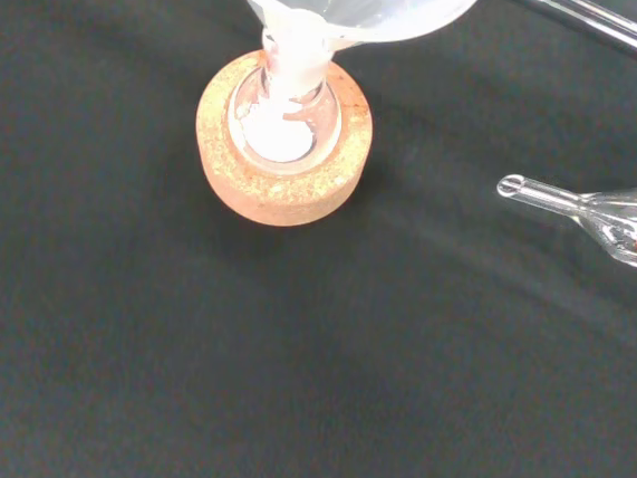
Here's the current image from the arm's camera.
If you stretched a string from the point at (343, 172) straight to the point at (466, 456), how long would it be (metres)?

0.133 m.

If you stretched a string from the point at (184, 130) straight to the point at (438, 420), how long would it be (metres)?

0.179 m.

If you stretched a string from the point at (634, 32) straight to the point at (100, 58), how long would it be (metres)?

0.281 m.

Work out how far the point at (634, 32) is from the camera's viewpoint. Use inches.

14.6 in.

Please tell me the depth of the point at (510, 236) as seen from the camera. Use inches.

12.9 in.

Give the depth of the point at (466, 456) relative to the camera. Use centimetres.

29.5 cm.

